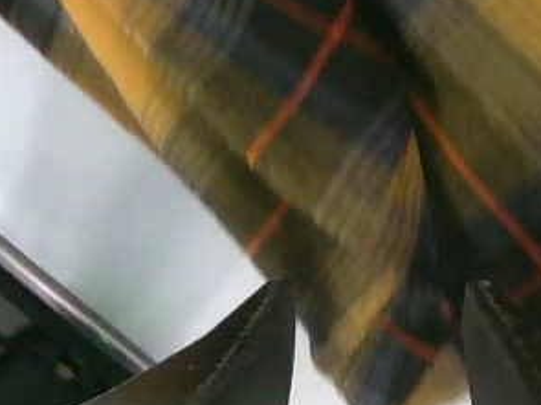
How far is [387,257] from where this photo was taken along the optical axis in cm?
19.3

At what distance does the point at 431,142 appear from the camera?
195mm

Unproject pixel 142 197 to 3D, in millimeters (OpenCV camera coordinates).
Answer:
(-49, -2, 285)

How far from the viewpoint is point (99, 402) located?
0.089 m

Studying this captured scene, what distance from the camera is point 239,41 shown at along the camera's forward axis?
18.9 cm

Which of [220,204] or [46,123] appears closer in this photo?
[220,204]

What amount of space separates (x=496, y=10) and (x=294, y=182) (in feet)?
0.219

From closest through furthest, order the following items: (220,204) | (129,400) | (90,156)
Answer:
(129,400) < (220,204) < (90,156)

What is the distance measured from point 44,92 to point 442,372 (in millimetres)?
181

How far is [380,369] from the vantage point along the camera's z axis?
0.213m

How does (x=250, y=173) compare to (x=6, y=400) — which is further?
(x=6, y=400)

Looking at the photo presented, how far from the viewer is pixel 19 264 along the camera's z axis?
1.117 feet

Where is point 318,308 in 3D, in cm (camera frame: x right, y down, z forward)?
(1.5, 3.3, 22.4)

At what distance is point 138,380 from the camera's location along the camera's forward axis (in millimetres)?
97

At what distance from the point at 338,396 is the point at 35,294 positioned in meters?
0.148

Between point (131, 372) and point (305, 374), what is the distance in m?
0.093

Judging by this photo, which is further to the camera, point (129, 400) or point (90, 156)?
point (90, 156)

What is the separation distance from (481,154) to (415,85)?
2.6 centimetres

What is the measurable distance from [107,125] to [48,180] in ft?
0.156

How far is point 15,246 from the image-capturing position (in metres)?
0.338

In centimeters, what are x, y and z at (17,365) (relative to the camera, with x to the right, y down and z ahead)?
(-10.9, 7.1, 32.9)

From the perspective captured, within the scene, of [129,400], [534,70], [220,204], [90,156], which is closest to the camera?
[129,400]

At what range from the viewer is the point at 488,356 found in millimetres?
113
